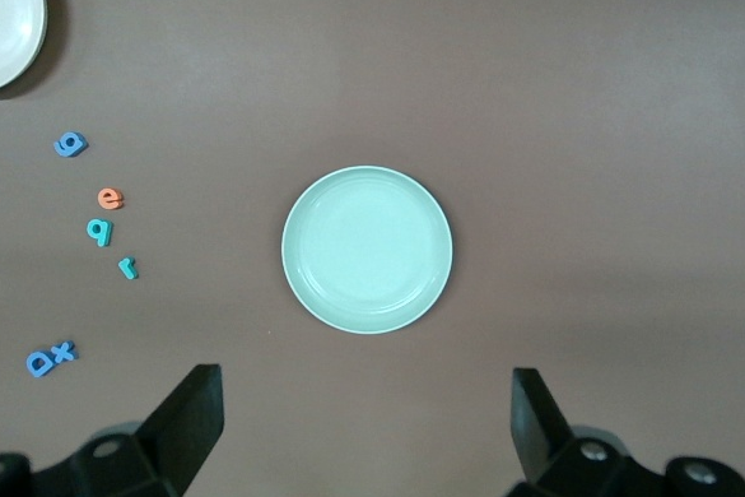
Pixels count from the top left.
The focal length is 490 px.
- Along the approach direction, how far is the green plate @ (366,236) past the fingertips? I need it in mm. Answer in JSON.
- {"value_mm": 427}
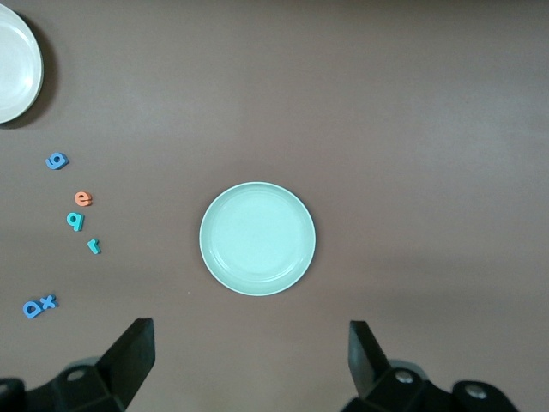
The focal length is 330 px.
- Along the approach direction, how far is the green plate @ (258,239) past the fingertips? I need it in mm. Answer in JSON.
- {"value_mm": 423}
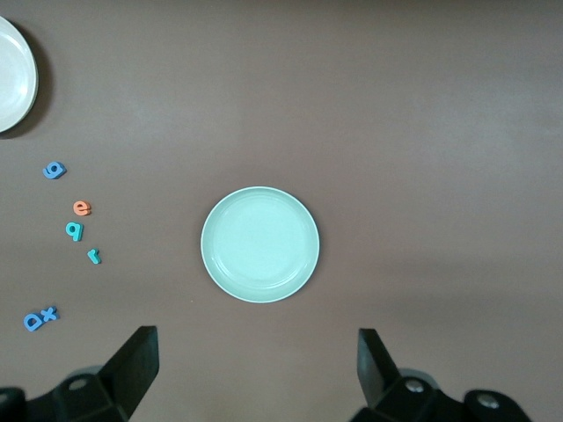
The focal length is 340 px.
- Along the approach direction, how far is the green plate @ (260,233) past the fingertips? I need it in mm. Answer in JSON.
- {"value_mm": 425}
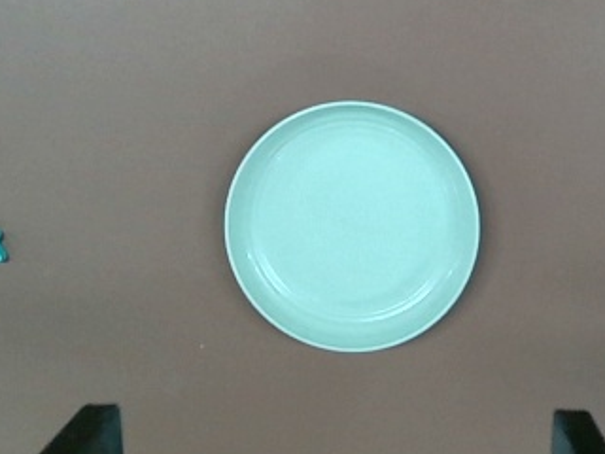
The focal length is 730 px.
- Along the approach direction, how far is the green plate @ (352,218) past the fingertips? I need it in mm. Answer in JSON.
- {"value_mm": 425}
